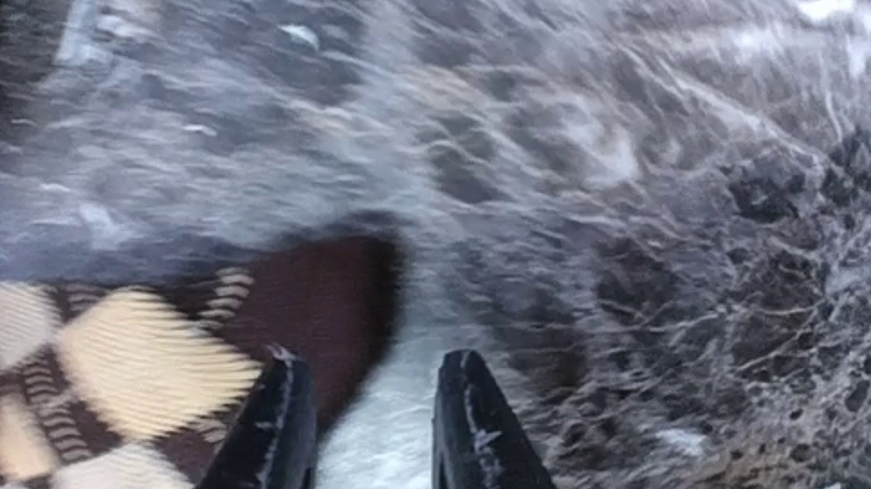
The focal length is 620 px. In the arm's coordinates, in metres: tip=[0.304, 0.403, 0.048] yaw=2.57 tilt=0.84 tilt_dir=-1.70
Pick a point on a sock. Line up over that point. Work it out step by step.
Sock: at (154, 381)
Spot straight below the gripper: (461, 349)
Error right in the picture ≈ -0.063 m
Error up in the picture ≈ -0.011 m
Picture right, in the arm's axes = (cos(yaw), sin(yaw)) = (cos(2.57), sin(2.57)) = (-0.841, 0.541)
Picture up, in the arm's axes = (-sin(yaw), cos(yaw)) = (-0.541, -0.841)
Move = error right · picture right + error up · picture up = -0.063 · (-0.841, 0.541) + (-0.011) · (-0.541, -0.841) = (0.059, -0.025) m
New position = tip + move = (0.304, 0.403) + (0.059, -0.025) = (0.363, 0.378) m
Length of the move = √(0.059² + (-0.025)²) = 0.064 m
Already lined up (within 0.02 m)? 0.064 ≥ 0.02, so no
